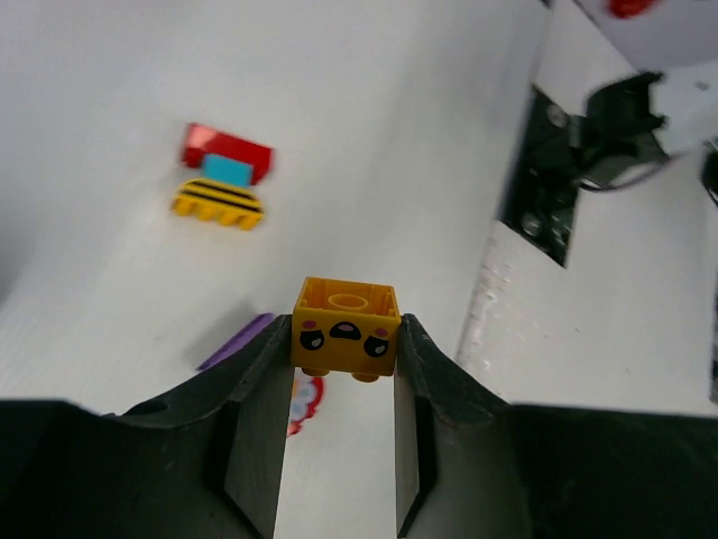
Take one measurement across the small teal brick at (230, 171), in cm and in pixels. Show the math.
Actual size ≈ 3.4 cm
Endpoints: (203, 164), (251, 177)
Size in the image = √((251 - 203)² + (177 - 164)²) = 50 px
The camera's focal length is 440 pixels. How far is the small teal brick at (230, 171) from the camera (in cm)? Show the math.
Depth = focal length × actual size / size in the image = 440 × 3.4 / 50 = 29.9 cm
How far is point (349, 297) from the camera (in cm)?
14.8
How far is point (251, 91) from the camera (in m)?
0.365
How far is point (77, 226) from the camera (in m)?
0.291
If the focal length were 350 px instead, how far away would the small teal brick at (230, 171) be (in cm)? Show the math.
Depth = focal length × actual size / size in the image = 350 × 3.4 / 50 = 23.8 cm
